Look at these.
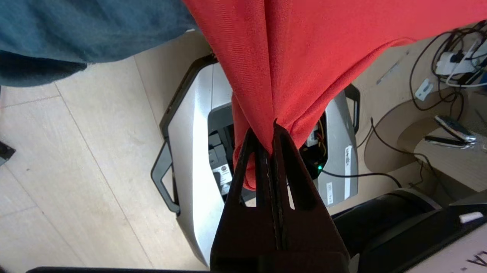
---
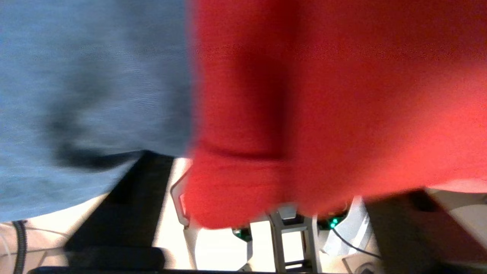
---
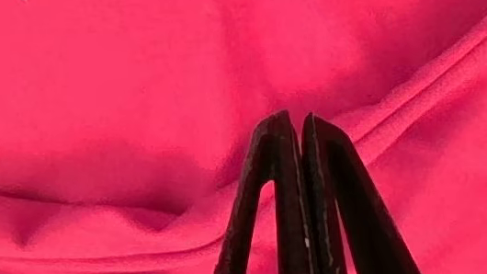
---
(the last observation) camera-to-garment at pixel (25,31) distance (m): 0.174
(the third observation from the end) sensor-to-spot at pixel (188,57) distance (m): 0.703
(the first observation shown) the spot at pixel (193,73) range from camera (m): 0.491
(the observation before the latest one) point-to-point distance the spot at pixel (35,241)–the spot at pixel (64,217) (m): 0.159
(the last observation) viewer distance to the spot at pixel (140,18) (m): 0.165
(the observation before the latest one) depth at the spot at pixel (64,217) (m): 0.843
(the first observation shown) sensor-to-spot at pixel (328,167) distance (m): 0.742
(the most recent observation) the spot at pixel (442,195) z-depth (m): 0.167
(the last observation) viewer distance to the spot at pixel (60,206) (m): 0.191
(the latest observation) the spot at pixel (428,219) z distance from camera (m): 0.170
